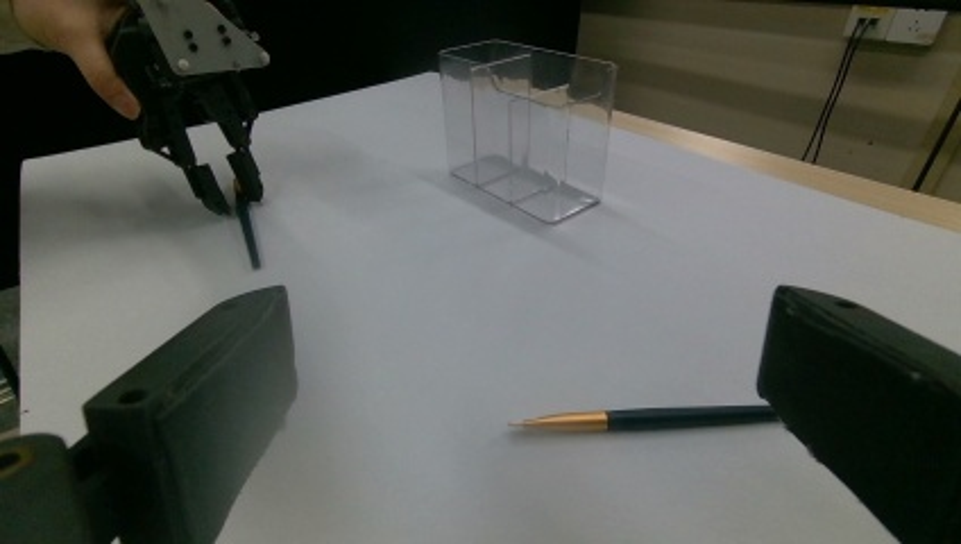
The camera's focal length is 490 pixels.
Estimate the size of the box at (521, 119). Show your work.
Real size ~ 12.1 cm
Endpoints: (512, 205), (530, 47)
Size in pixels = sqrt((530 - 512)**2 + (205 - 47)**2) = 159 px
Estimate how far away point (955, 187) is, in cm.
115.2
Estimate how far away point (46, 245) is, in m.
0.36
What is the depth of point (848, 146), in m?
1.24
